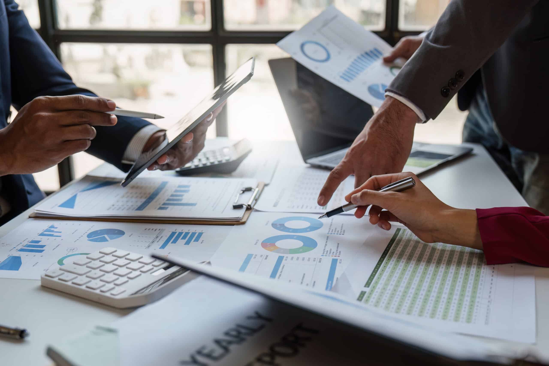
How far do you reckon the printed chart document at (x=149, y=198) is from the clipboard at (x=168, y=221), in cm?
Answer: Straight line: 8.4cm.
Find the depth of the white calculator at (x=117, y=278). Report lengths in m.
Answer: Depth: 0.714m.
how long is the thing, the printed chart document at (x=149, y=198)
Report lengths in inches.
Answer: Maybe 11.7in.
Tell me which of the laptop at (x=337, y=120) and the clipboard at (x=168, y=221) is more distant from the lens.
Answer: Probably the laptop.
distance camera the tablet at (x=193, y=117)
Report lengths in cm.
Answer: 92.1cm from the camera.
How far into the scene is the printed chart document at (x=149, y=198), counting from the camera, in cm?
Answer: 95.7cm or so.
